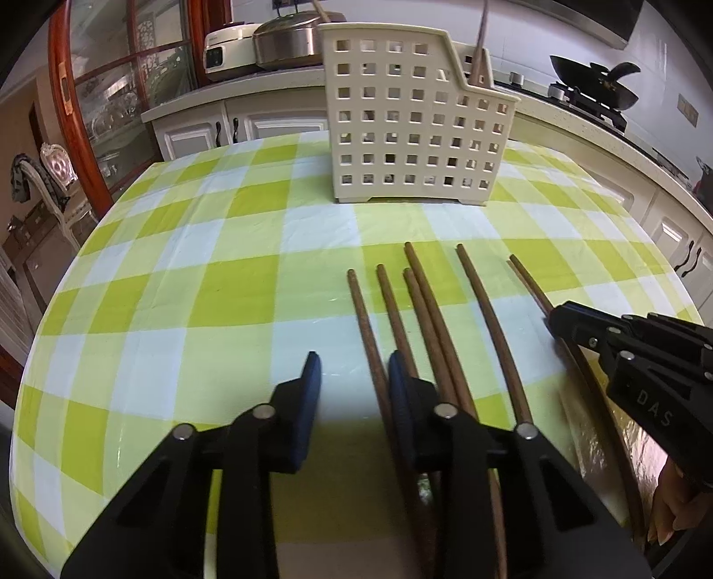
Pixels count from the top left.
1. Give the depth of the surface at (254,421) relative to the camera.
6.9 centimeters
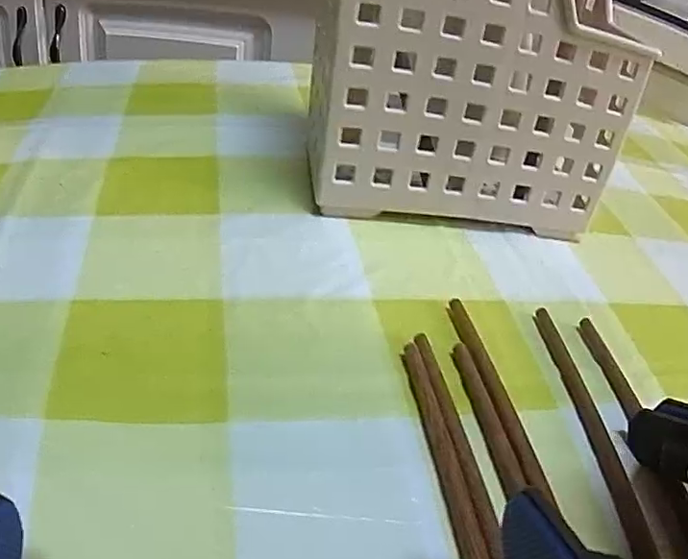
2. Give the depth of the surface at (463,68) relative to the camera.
22.7 centimeters
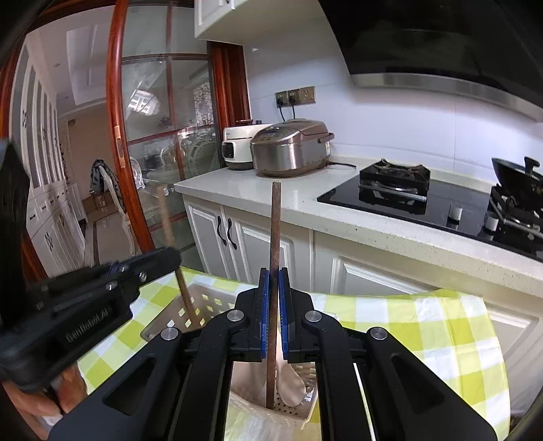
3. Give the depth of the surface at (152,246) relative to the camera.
104.4 centimeters
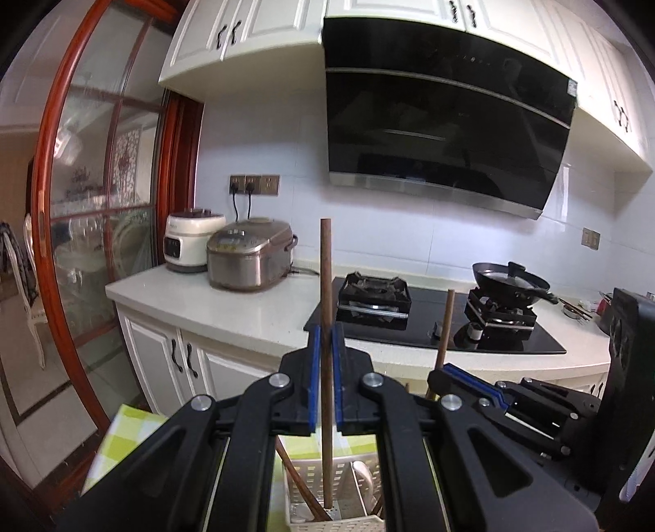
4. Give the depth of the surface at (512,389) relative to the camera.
11.7 centimeters
